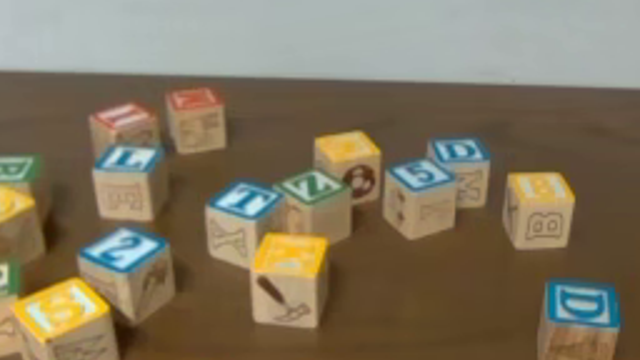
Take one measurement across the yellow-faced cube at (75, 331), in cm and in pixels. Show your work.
Physical size ≈ 3.6 cm
Edges: (24, 353), (109, 318)
Size in the image = sqrt((109 - 24)^2 + (353 - 318)^2) = 92 px
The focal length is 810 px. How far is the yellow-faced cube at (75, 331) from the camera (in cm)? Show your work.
Distance from the camera = focal length * physical size / size in the image = 810 * 3.6 / 92 = 31.7 cm
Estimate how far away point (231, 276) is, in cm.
40.1
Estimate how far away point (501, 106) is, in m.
0.599
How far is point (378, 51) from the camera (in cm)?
61.8
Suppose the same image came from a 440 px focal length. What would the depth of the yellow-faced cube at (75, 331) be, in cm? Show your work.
Distance from the camera = focal length * physical size / size in the image = 440 * 3.6 / 92 = 17.2 cm
